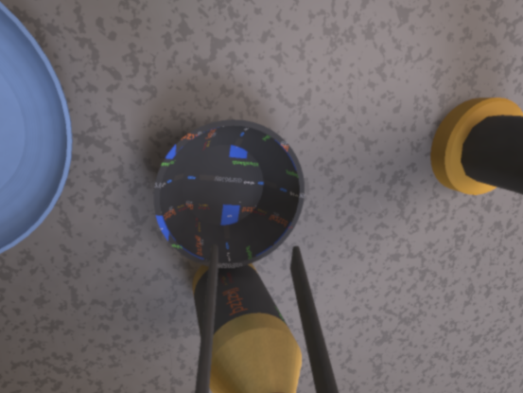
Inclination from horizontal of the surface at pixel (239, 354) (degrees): 58
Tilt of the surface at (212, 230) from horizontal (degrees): 57
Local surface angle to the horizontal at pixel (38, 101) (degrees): 23
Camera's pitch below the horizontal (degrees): 66
